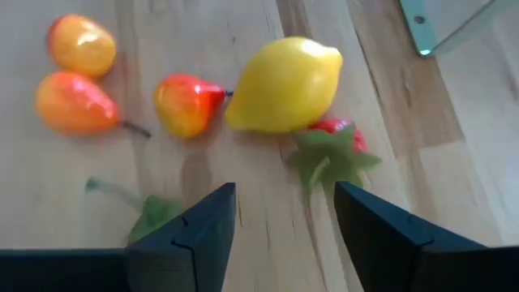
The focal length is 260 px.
Between the red strawberry near [334, 140] and the small red-and-yellow fruit near [187, 106], which sits closer to the tool tip?
(a) the small red-and-yellow fruit
(b) the red strawberry
b
How far away does the pear near [77, 106] sit from the point where this was shot?
(a) 4.8 inches
(b) 3.3 inches
a
Lining up with the yellow lemon near [284, 84] — what's the left/right and up/down move for the gripper?
(a) left by 0.1 inches and down by 1.6 inches
(b) left by 0.1 inches and up by 1.6 inches
b
